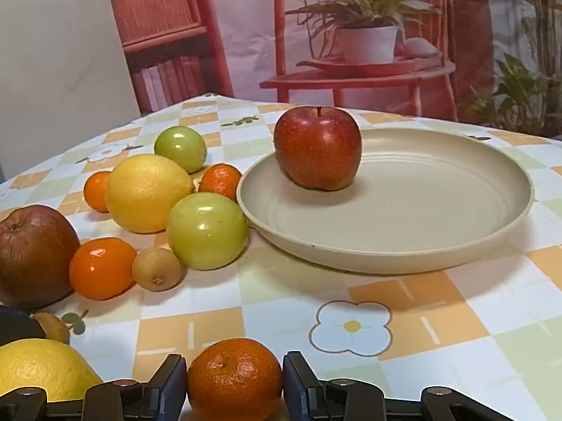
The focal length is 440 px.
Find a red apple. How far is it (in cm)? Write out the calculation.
Position in the image: (318, 141)
Edges: (274, 145), (361, 151)
Span in the image = √((361 - 274)² + (151 - 145)²) = 87 px
Physical span ≈ 6.1 cm
Distance = focal length × physical span / span in the image = 440 × 6.1 / 87 = 30.9 cm
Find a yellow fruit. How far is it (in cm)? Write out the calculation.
Position in the image: (144, 186)
Edges: (119, 224), (169, 159)
Span in the image = √((169 - 119)² + (224 - 159)²) = 82 px
Physical span ≈ 5.7 cm
Distance = focal length × physical span / span in the image = 440 × 5.7 / 82 = 30.6 cm
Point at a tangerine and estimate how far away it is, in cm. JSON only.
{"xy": [232, 383], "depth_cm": 13.6}
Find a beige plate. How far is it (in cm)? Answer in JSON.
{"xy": [432, 200], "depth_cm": 27.6}
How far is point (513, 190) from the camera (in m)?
0.244
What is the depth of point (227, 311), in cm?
22.8
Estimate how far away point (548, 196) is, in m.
0.261
